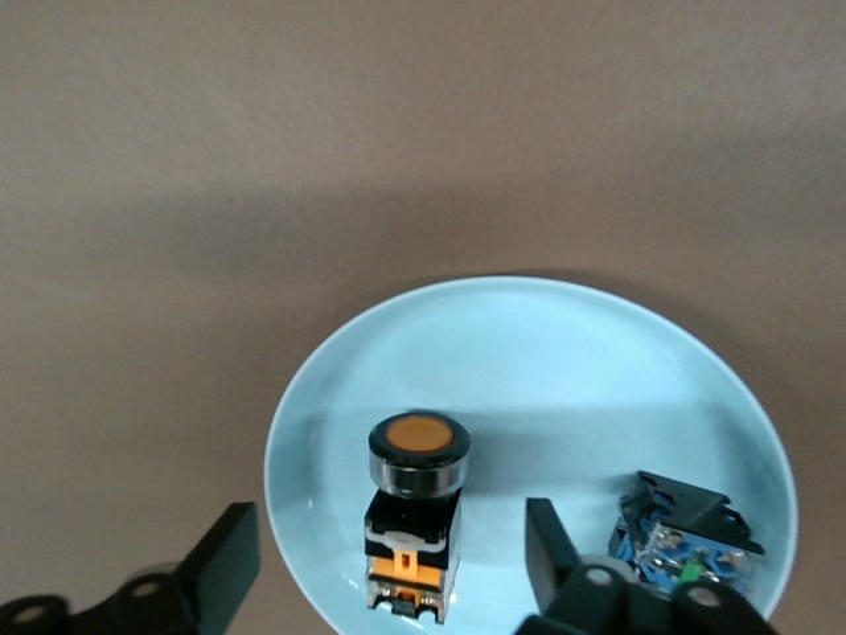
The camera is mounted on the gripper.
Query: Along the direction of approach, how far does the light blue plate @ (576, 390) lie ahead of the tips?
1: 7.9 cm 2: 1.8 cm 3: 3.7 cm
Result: 2
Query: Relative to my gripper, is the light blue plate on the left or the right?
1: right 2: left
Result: 1
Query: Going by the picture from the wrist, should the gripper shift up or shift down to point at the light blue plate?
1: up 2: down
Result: 1
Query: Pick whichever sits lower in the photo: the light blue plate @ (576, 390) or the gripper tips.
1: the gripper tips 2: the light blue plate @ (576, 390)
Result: 1
